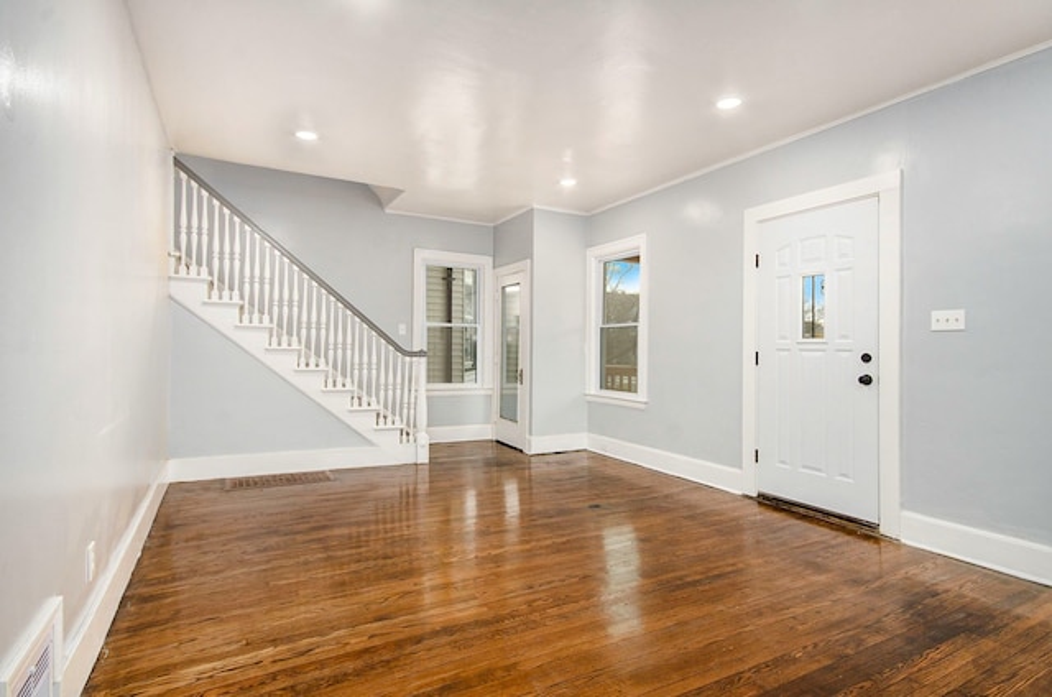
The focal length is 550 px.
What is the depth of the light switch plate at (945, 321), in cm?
308.7
